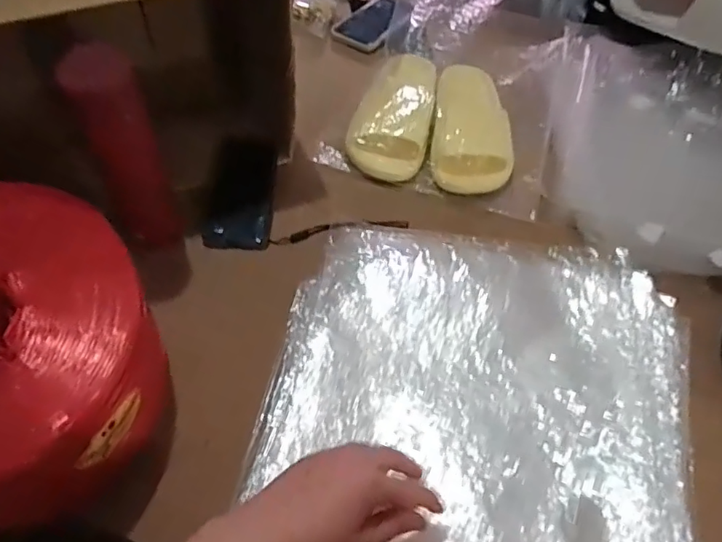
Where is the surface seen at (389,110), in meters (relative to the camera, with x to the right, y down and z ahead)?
(0.035, -0.209, 0.742)

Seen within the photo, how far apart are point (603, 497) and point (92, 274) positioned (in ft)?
1.478

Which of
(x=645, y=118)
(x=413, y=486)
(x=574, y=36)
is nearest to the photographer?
(x=413, y=486)

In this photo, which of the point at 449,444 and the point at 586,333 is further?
the point at 586,333

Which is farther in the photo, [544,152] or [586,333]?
[544,152]

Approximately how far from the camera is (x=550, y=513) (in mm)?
440

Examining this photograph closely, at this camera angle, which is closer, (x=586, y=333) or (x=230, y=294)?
(x=586, y=333)

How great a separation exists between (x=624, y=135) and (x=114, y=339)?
68.2 cm

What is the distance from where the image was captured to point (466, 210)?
710 mm

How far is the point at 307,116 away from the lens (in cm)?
76.8

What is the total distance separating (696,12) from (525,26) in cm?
30.5

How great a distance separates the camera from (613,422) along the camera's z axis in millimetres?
484

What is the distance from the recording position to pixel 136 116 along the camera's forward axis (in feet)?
1.725

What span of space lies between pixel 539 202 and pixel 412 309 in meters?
0.258

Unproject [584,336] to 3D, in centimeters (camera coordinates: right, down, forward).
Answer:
(20.5, 6.1, 53.6)

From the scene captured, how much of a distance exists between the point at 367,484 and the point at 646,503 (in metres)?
0.226

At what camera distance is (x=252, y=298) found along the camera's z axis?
2.350 feet

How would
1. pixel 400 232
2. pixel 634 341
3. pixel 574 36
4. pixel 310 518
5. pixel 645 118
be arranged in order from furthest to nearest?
1. pixel 574 36
2. pixel 645 118
3. pixel 400 232
4. pixel 634 341
5. pixel 310 518

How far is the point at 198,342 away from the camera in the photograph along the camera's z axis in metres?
0.676

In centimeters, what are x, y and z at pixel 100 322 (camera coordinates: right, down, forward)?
(-21.2, 4.2, 43.7)

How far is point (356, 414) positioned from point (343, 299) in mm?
120

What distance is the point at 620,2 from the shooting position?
93.8 cm

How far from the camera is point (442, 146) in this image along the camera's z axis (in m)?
0.717
